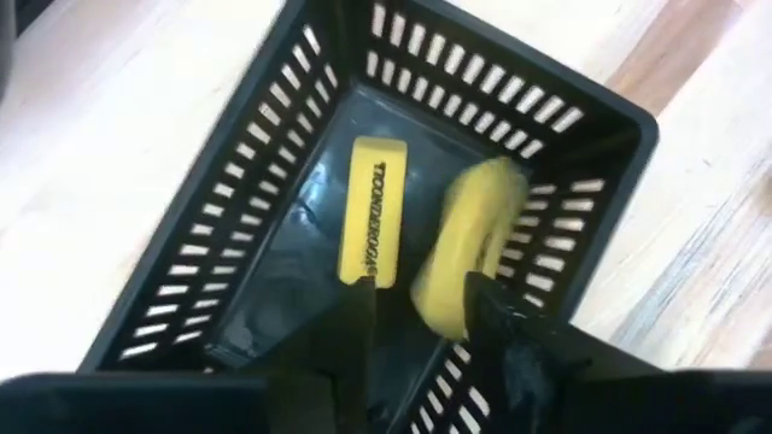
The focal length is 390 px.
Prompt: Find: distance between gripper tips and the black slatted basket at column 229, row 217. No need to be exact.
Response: I'd put it at 72 millimetres.

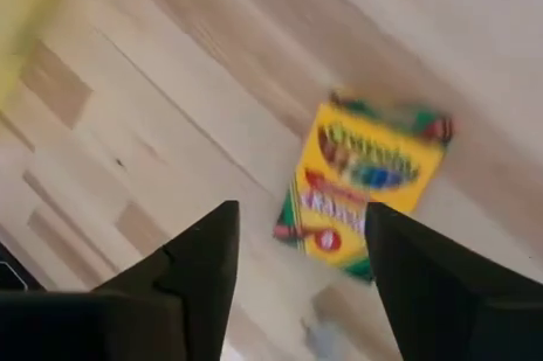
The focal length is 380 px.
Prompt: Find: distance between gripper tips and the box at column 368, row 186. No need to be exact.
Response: I'd put it at 120 millimetres.

